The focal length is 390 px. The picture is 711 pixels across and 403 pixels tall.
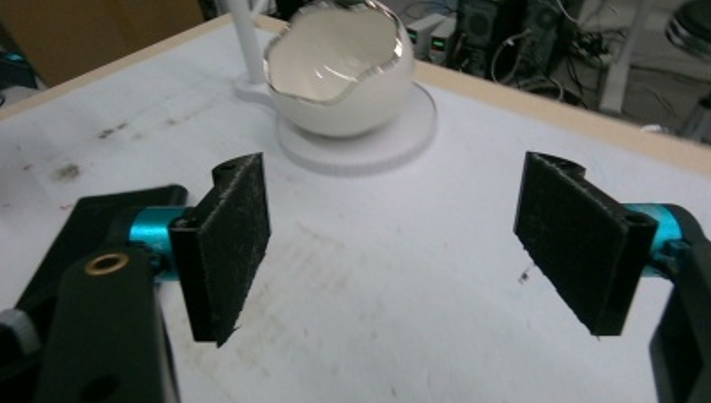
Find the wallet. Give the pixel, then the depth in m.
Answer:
(101, 211), 0.318 m

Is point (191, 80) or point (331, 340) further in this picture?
point (191, 80)

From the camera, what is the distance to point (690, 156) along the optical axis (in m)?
0.329

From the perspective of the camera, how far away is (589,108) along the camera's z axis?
4.628 feet

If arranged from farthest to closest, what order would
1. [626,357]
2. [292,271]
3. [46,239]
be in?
[46,239]
[292,271]
[626,357]

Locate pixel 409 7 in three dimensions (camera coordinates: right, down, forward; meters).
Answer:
(0.321, -1.148, 2.255)

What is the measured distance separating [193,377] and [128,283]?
0.205 m

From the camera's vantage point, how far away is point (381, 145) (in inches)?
13.95

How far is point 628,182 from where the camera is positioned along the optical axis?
31.4 cm

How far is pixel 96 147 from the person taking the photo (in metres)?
0.416

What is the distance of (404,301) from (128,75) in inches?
19.81

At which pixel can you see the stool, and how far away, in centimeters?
(704,23), 72.7 centimeters

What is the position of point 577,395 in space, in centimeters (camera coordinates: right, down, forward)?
(12.2, 10.6, 20.8)

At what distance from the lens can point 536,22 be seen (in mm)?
1467

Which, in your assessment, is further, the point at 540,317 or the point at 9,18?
the point at 9,18

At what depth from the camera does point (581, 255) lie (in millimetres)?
81

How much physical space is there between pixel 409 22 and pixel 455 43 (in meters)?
0.694

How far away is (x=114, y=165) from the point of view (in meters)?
0.392

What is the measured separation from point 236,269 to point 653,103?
1.795 m
